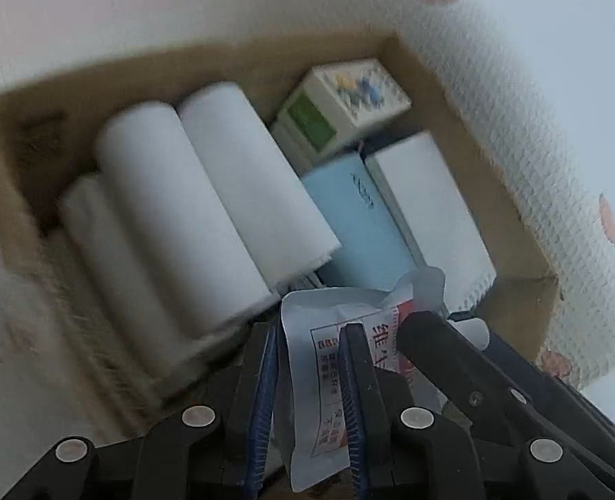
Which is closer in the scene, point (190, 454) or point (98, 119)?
point (190, 454)

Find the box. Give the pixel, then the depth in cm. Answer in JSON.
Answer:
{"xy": [1, 155], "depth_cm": 11.2}

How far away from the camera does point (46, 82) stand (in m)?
0.126

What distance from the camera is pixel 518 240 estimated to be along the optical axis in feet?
1.006

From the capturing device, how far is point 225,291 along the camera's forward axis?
16.9 cm

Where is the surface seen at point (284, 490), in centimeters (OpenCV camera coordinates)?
(-1.4, 14.2, 22.2)

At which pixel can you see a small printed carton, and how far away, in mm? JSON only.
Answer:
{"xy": [343, 100], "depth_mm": 258}

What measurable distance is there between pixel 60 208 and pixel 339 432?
0.168 m

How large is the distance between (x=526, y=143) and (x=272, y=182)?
22.9cm

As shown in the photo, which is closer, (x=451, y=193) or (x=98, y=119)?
(x=98, y=119)

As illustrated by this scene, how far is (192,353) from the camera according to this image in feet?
0.605

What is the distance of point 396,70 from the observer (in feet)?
1.015

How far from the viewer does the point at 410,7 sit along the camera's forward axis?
315 millimetres

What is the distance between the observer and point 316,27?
382mm

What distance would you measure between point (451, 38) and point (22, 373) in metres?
0.418

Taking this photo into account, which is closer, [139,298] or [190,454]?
[190,454]

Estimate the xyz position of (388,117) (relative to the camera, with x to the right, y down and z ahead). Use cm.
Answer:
(5.7, -9.3, 28.5)

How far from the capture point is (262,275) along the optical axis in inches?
7.46

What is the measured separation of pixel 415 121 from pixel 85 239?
25.1 cm
